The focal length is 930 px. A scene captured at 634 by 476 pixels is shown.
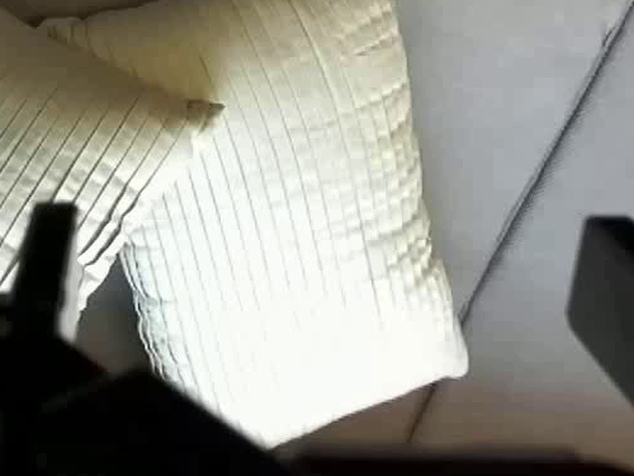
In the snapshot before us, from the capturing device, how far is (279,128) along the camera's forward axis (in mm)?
676

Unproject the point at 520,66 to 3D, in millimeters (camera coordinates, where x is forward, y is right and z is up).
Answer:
(839, 171, 149)

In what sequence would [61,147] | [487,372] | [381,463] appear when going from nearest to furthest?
[381,463], [61,147], [487,372]

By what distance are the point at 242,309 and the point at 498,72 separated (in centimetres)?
31.1

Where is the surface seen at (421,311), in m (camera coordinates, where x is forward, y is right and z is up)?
(0.794, 0.081, -0.058)

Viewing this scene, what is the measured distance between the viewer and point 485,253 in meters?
0.914

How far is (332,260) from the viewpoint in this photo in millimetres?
720

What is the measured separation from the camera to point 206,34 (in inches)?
26.01

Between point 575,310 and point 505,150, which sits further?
point 505,150

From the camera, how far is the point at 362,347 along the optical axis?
771 mm

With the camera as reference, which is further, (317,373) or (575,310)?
(317,373)

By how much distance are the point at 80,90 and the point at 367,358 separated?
1.062 ft

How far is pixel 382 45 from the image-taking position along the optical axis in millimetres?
711

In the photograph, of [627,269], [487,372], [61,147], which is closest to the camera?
[627,269]

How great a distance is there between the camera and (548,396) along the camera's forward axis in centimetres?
100.9

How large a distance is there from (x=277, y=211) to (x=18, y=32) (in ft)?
0.753

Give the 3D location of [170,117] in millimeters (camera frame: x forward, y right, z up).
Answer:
(626, -99, 82)

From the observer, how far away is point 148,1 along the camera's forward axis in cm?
72.3

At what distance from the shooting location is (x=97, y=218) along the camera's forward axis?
2.055ft

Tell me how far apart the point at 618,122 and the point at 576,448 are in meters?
0.355

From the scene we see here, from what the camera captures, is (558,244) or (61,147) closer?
(61,147)

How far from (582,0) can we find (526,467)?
2.565ft

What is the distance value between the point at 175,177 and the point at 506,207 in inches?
14.41
